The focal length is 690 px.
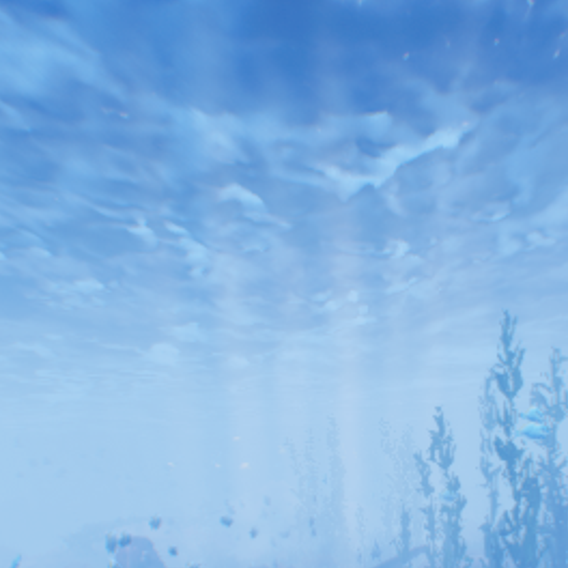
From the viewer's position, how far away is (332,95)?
15.0 m

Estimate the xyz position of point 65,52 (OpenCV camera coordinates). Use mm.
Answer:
(-3617, -3801, 14082)

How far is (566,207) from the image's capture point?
20206 mm

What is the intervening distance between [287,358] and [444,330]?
1084 cm

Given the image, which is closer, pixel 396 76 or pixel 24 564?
pixel 396 76

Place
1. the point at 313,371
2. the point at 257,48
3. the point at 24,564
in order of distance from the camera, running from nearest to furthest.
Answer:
the point at 257,48 → the point at 24,564 → the point at 313,371

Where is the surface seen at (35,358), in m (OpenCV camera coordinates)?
(-13.35, 4.52, 40.96)

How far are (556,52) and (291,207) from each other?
8.86 metres

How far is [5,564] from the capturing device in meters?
41.3

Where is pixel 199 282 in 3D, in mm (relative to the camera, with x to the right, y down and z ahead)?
(-2980, 200, 27402)

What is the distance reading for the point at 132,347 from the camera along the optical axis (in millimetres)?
38641

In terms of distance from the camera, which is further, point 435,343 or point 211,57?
point 435,343

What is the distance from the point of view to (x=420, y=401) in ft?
219

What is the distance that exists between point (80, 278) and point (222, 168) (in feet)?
34.9

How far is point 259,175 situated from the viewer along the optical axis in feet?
61.0

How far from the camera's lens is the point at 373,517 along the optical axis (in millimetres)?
58392

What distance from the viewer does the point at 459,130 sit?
16.2 m

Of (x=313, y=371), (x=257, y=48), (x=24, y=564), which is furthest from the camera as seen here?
(x=313, y=371)

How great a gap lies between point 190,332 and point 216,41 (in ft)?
75.6

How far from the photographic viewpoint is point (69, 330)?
34599 mm

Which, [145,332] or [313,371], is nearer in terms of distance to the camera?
[145,332]

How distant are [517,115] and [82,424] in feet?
231

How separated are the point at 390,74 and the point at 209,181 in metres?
6.29
